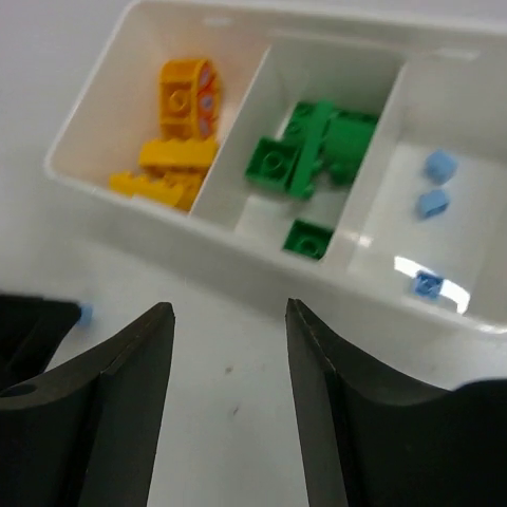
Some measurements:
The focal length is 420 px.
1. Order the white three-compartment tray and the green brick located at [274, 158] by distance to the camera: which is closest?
the white three-compartment tray
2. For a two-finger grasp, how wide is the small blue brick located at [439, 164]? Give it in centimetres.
about 1.9 cm
